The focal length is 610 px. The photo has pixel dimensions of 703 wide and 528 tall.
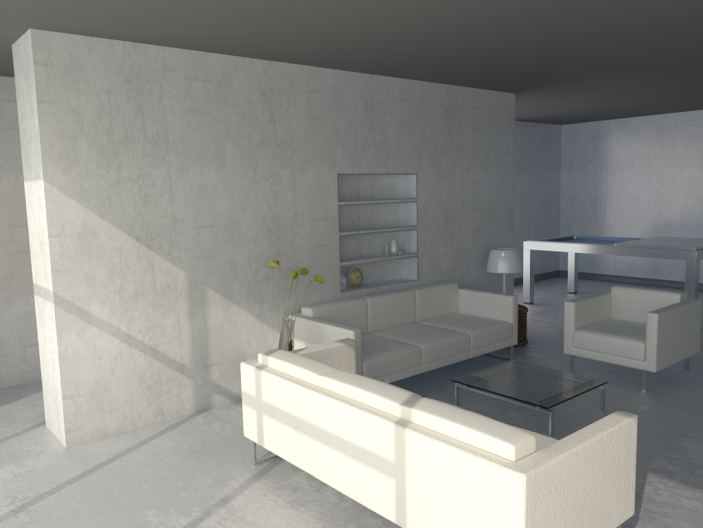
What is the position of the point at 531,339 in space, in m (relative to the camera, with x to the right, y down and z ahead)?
(1.80, 0.76, 6.11)

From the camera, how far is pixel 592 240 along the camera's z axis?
8136 millimetres

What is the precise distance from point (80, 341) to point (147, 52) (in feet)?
6.16

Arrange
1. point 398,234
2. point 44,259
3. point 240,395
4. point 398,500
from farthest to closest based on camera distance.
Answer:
point 398,234 → point 240,395 → point 44,259 → point 398,500

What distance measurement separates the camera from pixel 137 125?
391 cm

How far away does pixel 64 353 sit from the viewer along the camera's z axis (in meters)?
3.73

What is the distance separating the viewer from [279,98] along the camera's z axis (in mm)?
4574

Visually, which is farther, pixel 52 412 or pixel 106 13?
pixel 52 412

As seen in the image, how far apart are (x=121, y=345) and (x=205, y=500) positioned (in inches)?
52.3

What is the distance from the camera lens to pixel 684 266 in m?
8.68

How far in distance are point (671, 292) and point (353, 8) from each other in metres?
3.43

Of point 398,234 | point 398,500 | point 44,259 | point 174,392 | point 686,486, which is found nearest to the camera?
point 398,500

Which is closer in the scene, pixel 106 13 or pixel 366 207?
pixel 106 13

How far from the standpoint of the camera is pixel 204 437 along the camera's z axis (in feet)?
12.7

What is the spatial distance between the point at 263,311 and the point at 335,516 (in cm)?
201

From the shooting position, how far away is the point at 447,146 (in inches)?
228

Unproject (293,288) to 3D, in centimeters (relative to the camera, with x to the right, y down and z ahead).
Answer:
(-46, 19, 479)

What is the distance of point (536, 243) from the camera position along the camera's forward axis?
7762mm

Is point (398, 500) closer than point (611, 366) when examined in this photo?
Yes

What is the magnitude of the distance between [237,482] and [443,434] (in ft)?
4.64

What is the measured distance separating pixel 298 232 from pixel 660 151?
21.2 ft

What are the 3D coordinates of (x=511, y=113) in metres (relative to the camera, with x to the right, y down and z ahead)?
(1.69, -1.58, 6.40)

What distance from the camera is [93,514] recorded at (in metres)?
2.97
